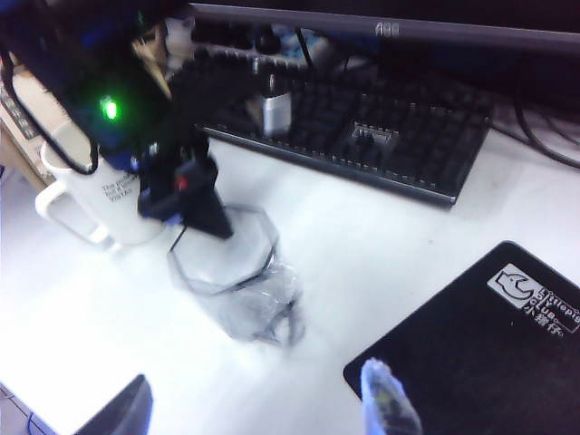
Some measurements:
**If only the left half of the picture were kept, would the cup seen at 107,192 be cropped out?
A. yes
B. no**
B

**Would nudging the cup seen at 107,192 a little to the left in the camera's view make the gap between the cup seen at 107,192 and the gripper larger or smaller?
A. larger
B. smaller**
A

